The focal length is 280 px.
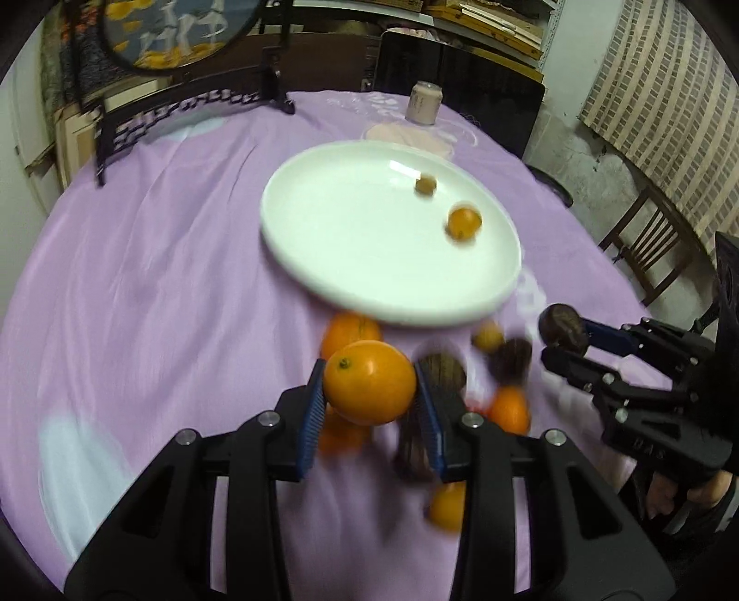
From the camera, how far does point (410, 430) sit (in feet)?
0.53

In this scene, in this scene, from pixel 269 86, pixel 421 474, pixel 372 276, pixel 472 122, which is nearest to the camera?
pixel 421 474

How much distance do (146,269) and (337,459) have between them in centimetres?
22.1

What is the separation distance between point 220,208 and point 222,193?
28 millimetres

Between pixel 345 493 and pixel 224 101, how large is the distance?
61.1 centimetres

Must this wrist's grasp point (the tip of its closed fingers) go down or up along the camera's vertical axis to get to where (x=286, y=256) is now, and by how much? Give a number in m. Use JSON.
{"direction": "up", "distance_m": 0.061}

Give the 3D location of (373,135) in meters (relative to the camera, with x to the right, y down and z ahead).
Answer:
(0.007, -0.265, 0.423)

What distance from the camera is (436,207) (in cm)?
31.3

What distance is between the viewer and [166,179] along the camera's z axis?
0.28 m

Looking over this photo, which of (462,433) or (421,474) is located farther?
(421,474)

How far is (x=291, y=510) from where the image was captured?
12.5 centimetres

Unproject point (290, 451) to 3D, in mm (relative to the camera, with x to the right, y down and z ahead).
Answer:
(-20, 41, 63)

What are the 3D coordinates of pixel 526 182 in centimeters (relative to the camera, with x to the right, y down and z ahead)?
(27.9, -19.7, 42.1)

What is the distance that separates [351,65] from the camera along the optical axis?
35.68 inches

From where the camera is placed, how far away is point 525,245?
313 millimetres

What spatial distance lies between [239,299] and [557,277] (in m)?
0.34

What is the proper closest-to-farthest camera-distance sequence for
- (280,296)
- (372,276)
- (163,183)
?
(280,296) → (372,276) → (163,183)

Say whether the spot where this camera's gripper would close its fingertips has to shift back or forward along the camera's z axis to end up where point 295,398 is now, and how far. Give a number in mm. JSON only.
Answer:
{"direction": "back", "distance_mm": 44}

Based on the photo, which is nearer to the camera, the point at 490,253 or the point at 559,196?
the point at 490,253

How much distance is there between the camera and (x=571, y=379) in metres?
0.13

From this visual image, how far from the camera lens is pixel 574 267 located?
310mm

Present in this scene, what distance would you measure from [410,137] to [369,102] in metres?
0.21

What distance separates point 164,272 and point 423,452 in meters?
0.24

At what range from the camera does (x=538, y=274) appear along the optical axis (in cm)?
28.6

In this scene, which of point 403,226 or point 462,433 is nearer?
point 462,433

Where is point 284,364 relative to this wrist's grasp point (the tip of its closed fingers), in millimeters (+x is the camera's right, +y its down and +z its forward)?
(-56, 13, 49)

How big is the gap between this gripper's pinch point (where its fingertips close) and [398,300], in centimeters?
10.1
